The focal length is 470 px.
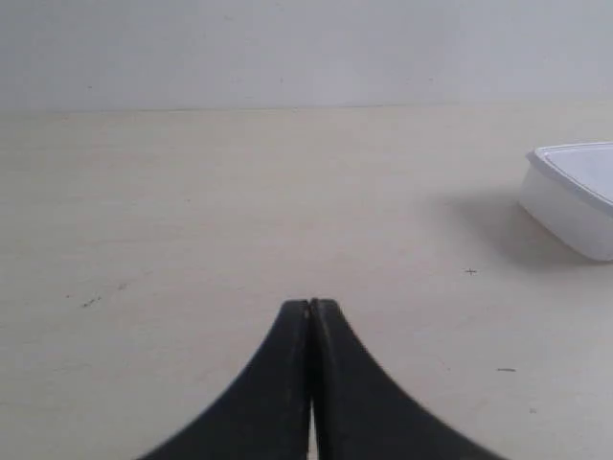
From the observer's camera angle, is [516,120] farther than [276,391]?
Yes

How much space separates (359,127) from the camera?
66.8cm

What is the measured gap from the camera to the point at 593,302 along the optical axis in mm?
409

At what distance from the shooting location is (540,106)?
0.821 metres

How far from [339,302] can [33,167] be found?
350 mm

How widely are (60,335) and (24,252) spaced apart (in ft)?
0.336

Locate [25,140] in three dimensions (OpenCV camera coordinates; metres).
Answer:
(-0.315, -0.077, 0.537)

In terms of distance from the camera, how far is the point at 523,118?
0.767 m

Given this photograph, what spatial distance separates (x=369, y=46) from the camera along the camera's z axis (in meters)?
0.677

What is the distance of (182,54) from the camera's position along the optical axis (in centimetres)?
60.7

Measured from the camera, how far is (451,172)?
1.908ft

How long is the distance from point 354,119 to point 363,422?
2.132 ft

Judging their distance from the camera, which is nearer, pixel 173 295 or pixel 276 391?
pixel 276 391

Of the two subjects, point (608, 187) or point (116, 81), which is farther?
point (116, 81)

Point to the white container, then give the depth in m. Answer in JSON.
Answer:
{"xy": [575, 196], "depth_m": 0.455}

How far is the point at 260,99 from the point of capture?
67.7cm

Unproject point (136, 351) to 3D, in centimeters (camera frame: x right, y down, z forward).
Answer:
(-11.3, 9.5, 31.8)

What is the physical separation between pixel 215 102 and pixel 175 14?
4.88 inches
